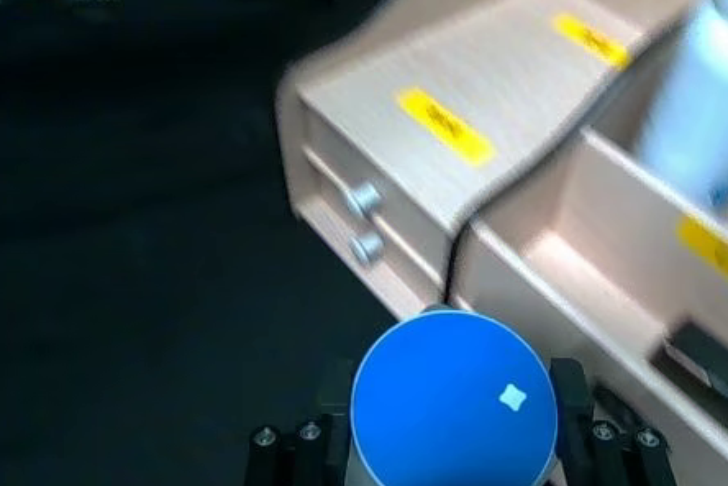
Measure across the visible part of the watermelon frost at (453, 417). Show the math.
True size ≈ 4.8 cm
Endpoints: (350, 417), (558, 417)
Apparent size = 558 − 350 = 208 px
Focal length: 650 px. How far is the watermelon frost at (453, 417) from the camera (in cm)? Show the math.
Distance = focal length × true size / apparent size = 650 × 4.8 / 208 = 15.0 cm
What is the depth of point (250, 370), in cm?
28.6
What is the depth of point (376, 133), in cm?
27.4
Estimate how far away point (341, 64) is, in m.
0.298
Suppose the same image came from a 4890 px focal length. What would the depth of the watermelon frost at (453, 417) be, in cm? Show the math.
Distance = focal length × true size / apparent size = 4890 × 4.8 / 208 = 112.8 cm
